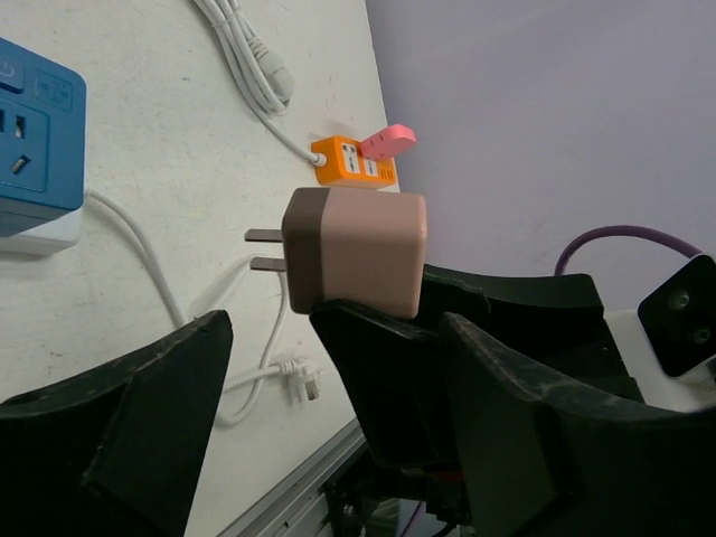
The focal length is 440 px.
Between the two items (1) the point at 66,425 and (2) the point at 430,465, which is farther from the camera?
(2) the point at 430,465

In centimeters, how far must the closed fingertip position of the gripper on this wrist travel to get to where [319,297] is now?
1.0

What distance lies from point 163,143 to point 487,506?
1.022 ft

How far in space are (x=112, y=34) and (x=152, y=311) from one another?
189 millimetres

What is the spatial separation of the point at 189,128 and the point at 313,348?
0.233 metres

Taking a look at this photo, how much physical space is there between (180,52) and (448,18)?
0.501 m

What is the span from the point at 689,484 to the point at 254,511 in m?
0.360

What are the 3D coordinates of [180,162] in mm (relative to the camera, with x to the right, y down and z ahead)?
(-127, -83, 329)

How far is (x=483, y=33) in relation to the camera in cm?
66.4

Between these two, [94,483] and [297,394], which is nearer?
[94,483]

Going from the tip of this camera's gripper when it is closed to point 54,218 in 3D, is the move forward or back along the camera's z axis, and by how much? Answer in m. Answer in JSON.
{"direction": "forward", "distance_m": 0.025}

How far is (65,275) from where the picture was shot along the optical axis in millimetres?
247

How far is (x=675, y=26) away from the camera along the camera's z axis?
0.560 m

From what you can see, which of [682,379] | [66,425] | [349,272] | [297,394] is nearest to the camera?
[66,425]

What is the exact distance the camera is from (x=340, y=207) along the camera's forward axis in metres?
0.137

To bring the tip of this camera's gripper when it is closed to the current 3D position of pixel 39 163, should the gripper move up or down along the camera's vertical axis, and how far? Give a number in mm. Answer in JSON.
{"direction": "up", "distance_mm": 57}

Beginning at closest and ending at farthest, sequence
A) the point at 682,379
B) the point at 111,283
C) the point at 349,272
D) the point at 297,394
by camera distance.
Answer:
1. the point at 349,272
2. the point at 682,379
3. the point at 111,283
4. the point at 297,394

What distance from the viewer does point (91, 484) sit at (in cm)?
7.2

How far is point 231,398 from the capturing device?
34.1cm

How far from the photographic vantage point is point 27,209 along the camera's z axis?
0.162m

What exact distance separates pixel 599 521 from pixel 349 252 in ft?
0.303

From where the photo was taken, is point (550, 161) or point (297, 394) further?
point (550, 161)

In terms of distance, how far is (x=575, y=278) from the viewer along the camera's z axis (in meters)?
0.196

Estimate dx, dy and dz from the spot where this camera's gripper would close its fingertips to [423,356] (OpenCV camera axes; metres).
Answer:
(0.030, 0.012, 0.000)

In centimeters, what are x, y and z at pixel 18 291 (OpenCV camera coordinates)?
(-17.2, 1.0, 22.5)

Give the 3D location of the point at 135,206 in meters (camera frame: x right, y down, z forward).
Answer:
(-0.143, -0.044, 0.292)

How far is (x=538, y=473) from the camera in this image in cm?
7.2
